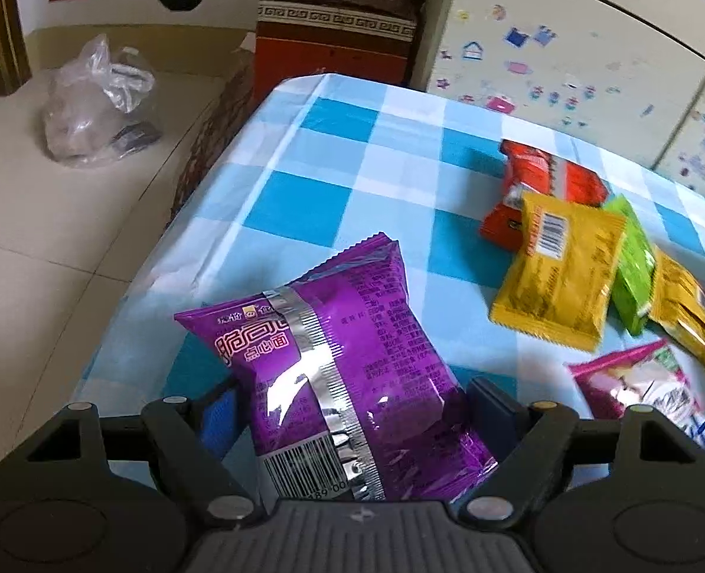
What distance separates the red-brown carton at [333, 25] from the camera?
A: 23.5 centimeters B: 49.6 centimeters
B
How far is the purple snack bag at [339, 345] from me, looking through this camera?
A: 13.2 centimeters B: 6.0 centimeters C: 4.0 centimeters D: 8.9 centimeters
A
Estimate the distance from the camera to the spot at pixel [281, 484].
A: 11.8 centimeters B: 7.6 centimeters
A
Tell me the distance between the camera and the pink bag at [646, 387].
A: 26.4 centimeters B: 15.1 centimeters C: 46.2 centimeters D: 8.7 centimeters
B
